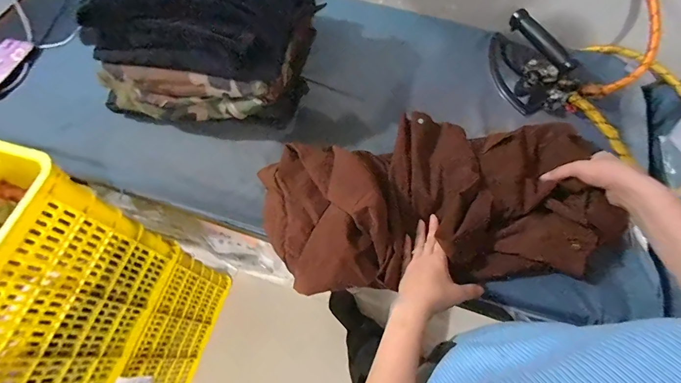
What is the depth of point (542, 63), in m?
0.648
